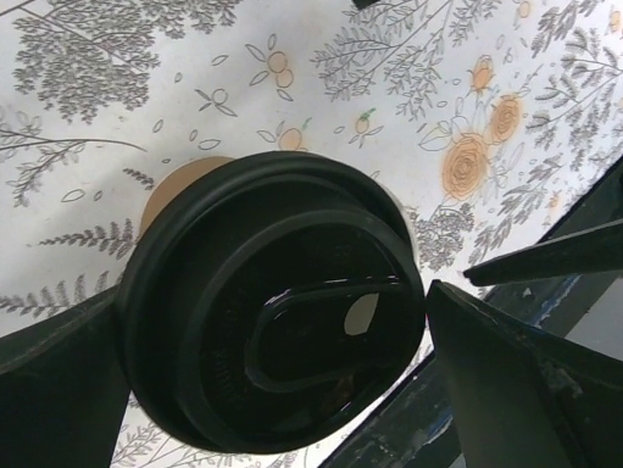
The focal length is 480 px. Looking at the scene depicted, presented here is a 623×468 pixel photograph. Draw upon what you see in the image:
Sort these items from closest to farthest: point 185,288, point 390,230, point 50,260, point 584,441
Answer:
point 584,441 < point 185,288 < point 390,230 < point 50,260

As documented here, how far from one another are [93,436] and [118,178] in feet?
0.371

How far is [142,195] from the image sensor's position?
199 mm

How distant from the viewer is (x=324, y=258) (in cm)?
11.9

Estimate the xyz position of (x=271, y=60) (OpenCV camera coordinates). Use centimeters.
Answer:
(-1.8, -7.7, 21.2)

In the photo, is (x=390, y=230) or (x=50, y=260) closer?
(x=390, y=230)

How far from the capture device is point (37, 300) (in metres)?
0.189

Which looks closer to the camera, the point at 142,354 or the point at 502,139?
the point at 142,354

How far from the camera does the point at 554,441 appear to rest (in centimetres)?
8.1

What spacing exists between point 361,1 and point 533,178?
0.250 metres

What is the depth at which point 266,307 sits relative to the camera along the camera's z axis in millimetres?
112

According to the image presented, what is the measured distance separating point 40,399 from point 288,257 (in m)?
0.058

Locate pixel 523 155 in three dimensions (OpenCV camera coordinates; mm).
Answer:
(145, -54, 330)

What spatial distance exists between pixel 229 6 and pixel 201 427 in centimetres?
16.2

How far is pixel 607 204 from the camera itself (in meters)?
0.418

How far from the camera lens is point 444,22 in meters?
0.257

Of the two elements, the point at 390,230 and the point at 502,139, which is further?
the point at 502,139

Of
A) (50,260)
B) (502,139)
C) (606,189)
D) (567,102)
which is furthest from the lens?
(606,189)

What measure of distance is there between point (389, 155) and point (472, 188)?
0.256ft

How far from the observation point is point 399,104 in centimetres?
25.8

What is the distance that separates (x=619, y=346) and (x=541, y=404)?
54.7 cm

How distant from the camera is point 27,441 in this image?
81 mm

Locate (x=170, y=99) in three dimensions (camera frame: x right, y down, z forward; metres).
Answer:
(-0.058, -0.055, 0.193)
